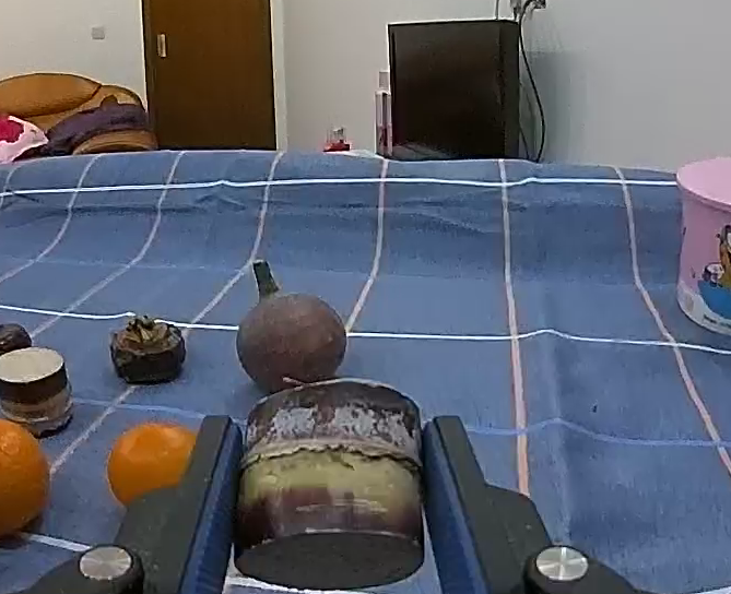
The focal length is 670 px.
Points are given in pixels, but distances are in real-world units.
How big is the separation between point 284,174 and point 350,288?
0.14 metres

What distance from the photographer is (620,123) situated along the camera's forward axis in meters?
1.44

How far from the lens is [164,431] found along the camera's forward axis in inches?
8.65

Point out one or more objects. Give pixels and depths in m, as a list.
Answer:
- purple chunk (330,483): 0.103 m

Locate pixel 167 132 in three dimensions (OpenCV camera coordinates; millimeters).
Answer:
(-1353, -1124, 4372)

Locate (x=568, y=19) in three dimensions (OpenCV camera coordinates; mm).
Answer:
(523, -694, 1540)

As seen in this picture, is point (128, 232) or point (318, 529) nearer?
point (318, 529)

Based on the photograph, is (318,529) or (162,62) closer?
(318,529)

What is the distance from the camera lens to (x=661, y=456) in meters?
0.24

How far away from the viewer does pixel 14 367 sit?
26.2 cm

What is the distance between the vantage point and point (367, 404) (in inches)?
4.44

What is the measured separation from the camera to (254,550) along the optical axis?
102 millimetres

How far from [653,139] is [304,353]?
1297 mm

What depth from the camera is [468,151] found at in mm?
1874

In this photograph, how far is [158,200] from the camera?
1.706 ft

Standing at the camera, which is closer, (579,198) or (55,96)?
(579,198)

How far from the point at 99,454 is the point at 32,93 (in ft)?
13.36

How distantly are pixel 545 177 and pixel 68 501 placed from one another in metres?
0.38
